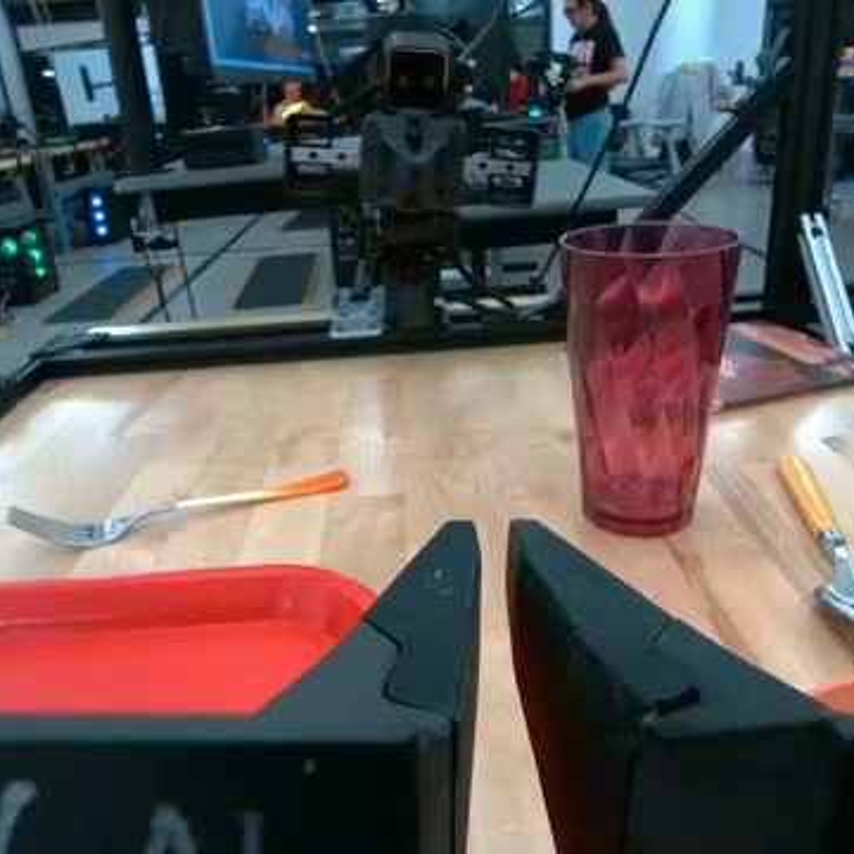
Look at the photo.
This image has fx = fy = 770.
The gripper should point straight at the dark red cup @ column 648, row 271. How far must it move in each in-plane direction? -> 9.8 cm to the right and 0.3 cm up.
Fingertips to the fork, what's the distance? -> 42.6 cm.
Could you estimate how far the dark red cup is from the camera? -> 36.8 cm.
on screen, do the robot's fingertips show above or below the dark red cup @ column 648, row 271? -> Below.
